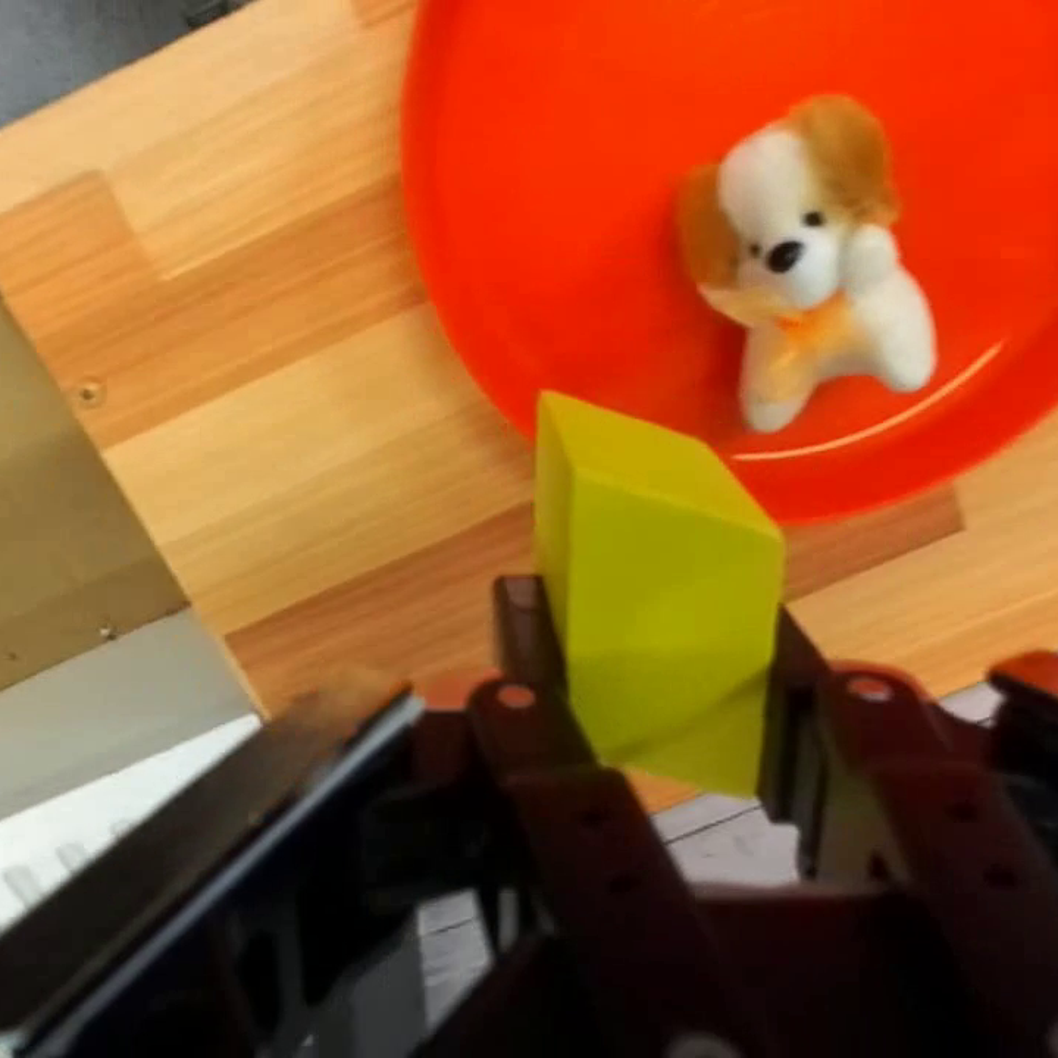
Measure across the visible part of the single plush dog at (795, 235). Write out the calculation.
Real size ≈ 5.9 cm
Opposite edges: (764, 126), (838, 380)
Size in pixels = sqrt((838 - 764)^2 + (380 - 126)^2) = 265 px
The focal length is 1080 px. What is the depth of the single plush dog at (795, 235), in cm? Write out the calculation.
Distance = focal length * real size / size in pixels = 1080 * 5.9 / 265 = 24.0 cm
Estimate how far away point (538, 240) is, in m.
0.257
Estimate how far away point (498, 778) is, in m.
0.109
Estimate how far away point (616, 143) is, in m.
0.252
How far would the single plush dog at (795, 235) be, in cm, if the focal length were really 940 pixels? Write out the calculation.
Distance = focal length * real size / size in pixels = 940 * 5.9 / 265 = 20.9 cm
